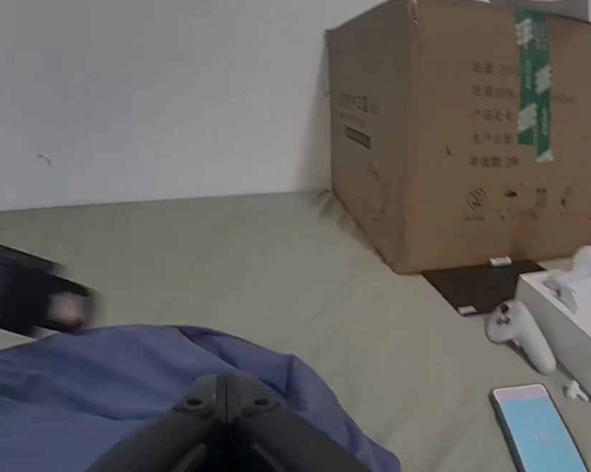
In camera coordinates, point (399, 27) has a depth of 0.637 metres.
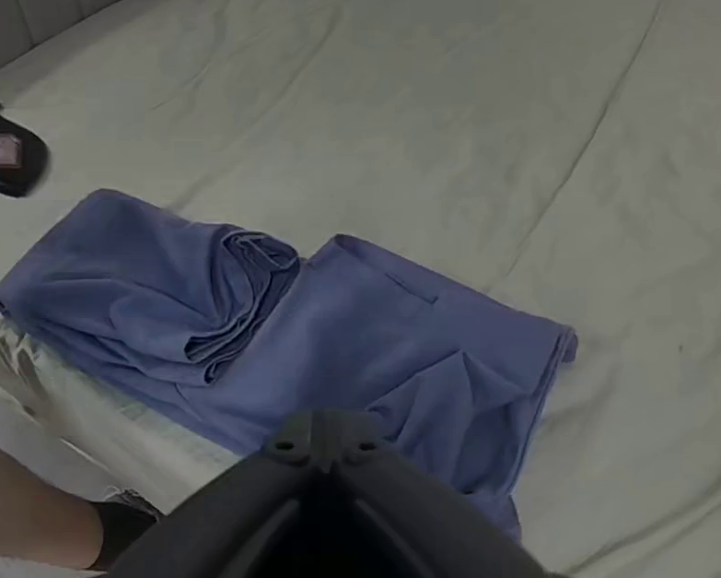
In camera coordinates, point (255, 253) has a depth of 0.348 metres.
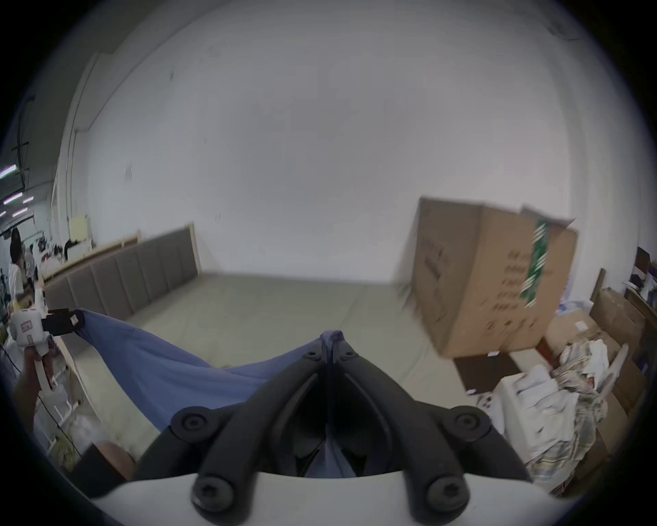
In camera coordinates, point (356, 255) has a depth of 1.097 metres.
